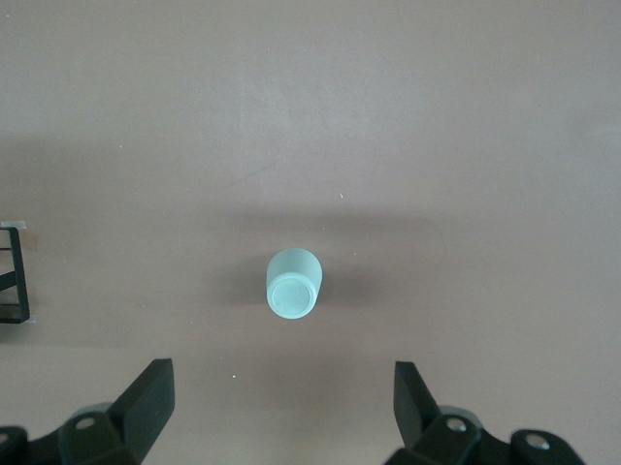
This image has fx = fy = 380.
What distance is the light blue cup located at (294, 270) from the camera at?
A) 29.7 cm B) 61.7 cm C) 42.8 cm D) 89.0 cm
C) 42.8 cm

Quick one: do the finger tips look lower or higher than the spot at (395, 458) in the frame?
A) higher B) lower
A) higher

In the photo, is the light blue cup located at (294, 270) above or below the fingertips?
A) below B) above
B) above

